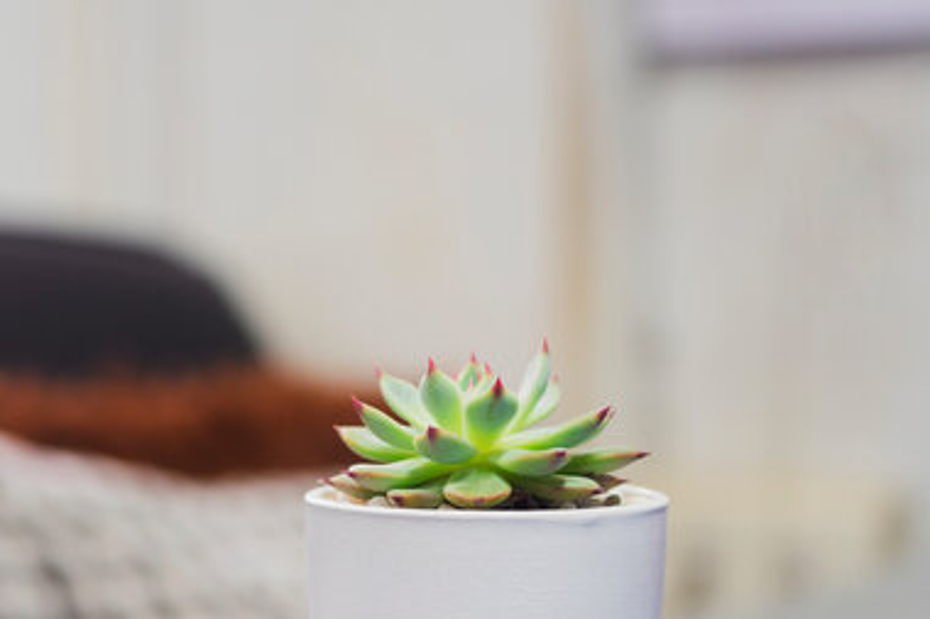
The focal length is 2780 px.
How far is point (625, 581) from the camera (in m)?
0.686
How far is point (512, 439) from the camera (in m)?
0.685
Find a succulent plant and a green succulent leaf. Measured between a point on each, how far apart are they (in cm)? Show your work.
Succulent plant: at (478, 444), depth ≈ 68.5 cm
Green succulent leaf: at (564, 431), depth ≈ 67.9 cm
Difference in the image plane ≈ 2.1 cm
Depth difference = 68.5 − 67.9 = 0.6 cm
Total distance = √(difference in the image plane² + depth difference²) = √(2.1² + 0.6²) = 2.2 cm
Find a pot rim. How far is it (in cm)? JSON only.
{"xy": [493, 515], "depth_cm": 67.2}
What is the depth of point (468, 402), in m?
0.679
